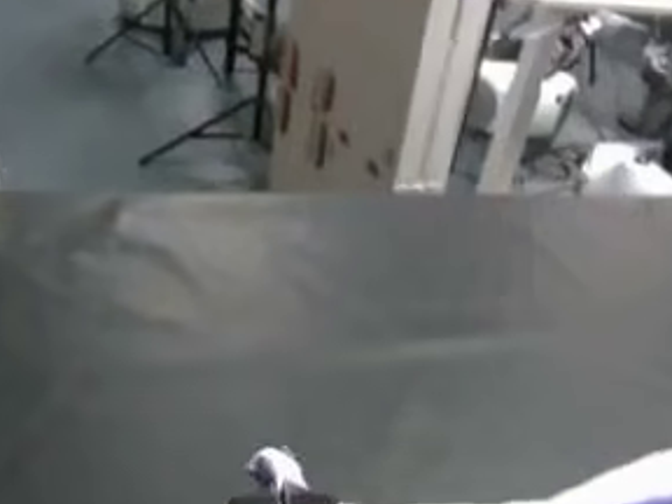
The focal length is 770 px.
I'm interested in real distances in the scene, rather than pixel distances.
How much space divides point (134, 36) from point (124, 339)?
3.382 metres

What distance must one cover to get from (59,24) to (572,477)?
11.945 ft

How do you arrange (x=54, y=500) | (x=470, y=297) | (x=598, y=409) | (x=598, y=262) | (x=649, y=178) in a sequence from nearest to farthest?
(x=54, y=500)
(x=598, y=409)
(x=470, y=297)
(x=598, y=262)
(x=649, y=178)

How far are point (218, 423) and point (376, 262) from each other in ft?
0.633

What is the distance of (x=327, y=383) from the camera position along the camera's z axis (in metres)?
0.405

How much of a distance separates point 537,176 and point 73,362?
2643mm

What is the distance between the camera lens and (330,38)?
66.31 inches

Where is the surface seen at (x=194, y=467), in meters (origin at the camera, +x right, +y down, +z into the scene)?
(-0.064, 0.098, 0.337)

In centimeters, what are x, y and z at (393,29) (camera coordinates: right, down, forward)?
(9.6, -39.3, 142.3)

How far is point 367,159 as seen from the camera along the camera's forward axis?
1.554 m

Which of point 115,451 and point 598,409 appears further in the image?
point 598,409

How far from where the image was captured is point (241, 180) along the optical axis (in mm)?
2424

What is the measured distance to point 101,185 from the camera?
7.447ft

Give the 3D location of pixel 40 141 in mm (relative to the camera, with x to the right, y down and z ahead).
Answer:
(-968, -363, 2452)

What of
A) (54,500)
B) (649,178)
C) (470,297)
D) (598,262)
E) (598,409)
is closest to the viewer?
(54,500)

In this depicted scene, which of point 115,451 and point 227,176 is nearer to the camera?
point 115,451

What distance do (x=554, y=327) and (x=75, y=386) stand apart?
0.963 ft

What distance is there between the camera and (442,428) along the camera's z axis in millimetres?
393

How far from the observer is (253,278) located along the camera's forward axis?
0.478 meters

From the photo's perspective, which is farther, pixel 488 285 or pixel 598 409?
pixel 488 285

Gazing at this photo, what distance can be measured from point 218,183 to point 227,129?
422 mm

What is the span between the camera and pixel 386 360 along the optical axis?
1.420 ft

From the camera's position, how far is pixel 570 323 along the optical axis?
50.2 centimetres
